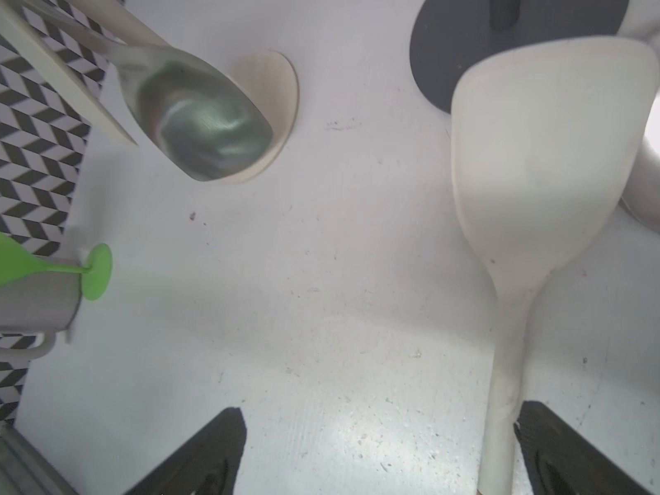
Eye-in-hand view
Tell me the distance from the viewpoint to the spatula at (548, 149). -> Depth: 15.0 cm.
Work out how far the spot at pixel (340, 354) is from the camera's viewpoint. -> Close to 21.3 cm.
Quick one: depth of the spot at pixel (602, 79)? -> Depth: 13.4 cm.
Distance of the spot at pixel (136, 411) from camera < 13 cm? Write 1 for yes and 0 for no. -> 0
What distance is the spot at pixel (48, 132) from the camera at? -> Roughly 52.5 cm.
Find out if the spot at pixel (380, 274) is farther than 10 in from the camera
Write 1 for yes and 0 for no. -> 0
